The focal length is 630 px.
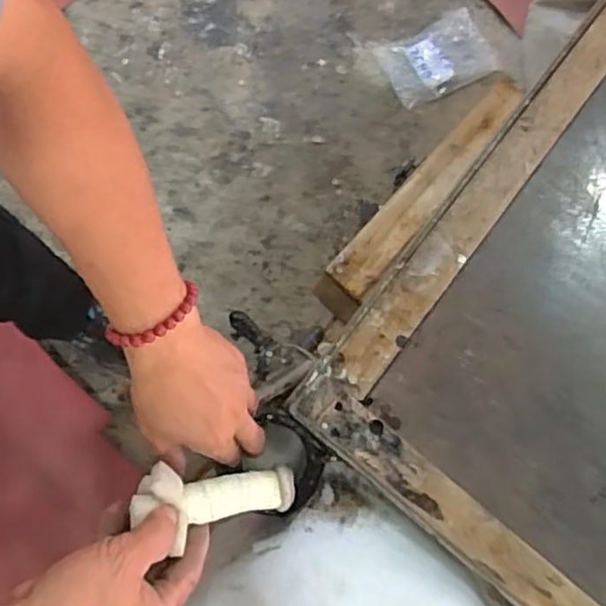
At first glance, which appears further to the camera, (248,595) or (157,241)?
(248,595)

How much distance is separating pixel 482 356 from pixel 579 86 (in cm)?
26.2

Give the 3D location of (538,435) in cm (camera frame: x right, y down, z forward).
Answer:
(18.0, 9.8, 50.8)

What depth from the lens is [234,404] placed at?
482mm

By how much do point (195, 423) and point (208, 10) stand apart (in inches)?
42.80

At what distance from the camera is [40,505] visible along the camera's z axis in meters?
1.113

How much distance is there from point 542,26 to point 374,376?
759mm

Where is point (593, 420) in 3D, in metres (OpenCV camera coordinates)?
(0.225, 0.088, 0.512)

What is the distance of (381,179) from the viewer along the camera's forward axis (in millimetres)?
1239

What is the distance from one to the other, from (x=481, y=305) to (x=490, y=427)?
9.4 centimetres

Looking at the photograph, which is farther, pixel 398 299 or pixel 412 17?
pixel 412 17

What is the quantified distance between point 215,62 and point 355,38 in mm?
302

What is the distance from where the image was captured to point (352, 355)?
0.512m

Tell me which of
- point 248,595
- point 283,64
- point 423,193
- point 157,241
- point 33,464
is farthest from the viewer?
point 283,64

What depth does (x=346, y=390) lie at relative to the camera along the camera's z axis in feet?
1.662

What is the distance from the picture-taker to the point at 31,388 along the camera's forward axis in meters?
1.150

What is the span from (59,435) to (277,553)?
2.485 feet

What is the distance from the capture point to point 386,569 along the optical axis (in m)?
0.502

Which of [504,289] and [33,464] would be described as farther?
[33,464]

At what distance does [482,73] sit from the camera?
1254mm

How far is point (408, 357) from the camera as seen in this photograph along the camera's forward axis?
0.510 m

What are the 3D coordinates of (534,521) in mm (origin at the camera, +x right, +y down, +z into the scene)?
(171, 157, 500)

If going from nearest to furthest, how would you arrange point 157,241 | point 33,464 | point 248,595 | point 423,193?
point 157,241 → point 248,595 → point 423,193 → point 33,464
